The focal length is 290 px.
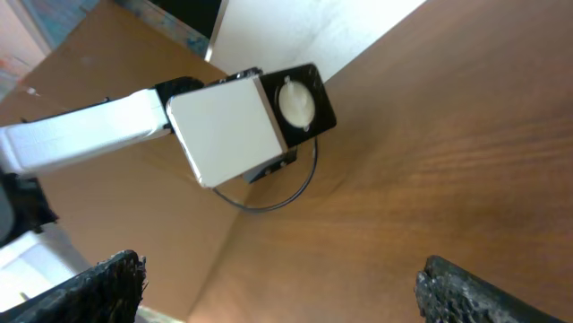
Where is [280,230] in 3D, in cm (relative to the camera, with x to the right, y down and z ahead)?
(-0.7, 14.3, 59.9)

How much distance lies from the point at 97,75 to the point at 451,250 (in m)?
1.090

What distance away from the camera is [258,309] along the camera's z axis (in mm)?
499

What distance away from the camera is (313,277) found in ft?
1.338

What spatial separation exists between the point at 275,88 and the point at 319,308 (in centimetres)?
27.3

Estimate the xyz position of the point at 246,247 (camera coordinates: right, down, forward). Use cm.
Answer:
(-9.3, 21.5, 72.5)

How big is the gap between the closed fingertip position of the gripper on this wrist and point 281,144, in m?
0.169

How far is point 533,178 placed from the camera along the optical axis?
0.724 feet

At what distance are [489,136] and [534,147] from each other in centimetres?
4.5

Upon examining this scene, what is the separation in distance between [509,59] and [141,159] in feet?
3.167

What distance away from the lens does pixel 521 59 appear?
28.9 centimetres

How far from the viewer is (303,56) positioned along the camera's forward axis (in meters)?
0.852

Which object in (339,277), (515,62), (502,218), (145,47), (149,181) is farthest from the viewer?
(145,47)

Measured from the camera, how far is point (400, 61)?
51.9cm

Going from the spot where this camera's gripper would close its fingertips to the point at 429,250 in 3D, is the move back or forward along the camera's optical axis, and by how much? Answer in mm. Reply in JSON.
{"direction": "forward", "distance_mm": 173}

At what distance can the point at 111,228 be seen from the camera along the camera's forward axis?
88.4cm

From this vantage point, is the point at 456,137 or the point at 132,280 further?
the point at 456,137

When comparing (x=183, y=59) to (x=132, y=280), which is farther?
(x=183, y=59)

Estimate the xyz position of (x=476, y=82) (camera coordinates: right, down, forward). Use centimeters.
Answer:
(21.8, -8.8, 32.6)

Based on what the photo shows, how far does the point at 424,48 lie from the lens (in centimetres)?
46.7

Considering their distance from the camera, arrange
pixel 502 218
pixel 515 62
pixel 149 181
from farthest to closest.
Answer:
pixel 149 181, pixel 515 62, pixel 502 218

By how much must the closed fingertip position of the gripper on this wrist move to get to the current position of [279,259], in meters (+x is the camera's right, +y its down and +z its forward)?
(-0.007, 0.146, 0.436)

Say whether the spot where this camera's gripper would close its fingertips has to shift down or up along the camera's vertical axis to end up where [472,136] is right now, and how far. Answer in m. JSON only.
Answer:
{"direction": "up", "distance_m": 0.059}

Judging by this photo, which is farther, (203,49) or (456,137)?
(203,49)

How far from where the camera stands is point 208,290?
83.6 cm

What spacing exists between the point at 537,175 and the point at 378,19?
54.3 centimetres

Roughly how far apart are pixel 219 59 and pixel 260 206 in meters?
0.573
